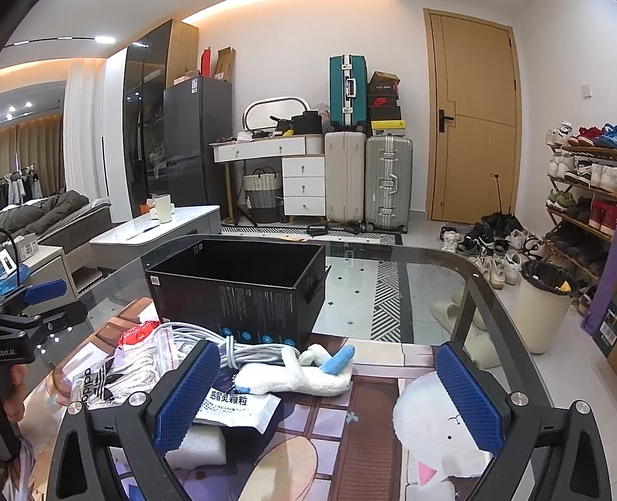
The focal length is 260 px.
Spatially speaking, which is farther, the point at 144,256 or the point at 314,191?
the point at 314,191

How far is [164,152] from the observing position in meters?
2.27

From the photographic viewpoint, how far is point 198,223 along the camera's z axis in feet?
3.91

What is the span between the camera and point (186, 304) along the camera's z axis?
0.794 ft

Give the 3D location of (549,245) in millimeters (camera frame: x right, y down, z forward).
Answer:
(1509, -68, 1133)

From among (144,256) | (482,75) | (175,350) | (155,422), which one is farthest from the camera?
(482,75)

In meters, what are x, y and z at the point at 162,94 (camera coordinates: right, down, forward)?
(-1.526, -1.623, 2.040)

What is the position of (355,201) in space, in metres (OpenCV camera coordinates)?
(0.348, -0.368, 1.928)

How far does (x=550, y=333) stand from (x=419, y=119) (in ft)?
6.47

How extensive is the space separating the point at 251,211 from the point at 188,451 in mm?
2298

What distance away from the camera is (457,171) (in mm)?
1999

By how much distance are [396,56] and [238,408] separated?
256.0cm

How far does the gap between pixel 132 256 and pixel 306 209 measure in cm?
140.0

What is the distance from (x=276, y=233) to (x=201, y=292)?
5.810ft

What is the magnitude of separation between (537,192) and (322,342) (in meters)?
2.31

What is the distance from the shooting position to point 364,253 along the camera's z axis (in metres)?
0.50

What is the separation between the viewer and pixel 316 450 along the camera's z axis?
0.14 m

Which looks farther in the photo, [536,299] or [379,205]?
[379,205]

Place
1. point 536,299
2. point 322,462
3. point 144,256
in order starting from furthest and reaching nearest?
point 536,299
point 144,256
point 322,462

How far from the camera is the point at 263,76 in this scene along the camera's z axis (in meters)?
2.13

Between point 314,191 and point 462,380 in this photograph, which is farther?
point 314,191

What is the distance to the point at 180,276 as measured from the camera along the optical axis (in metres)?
0.23

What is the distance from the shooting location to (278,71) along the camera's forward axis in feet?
6.82
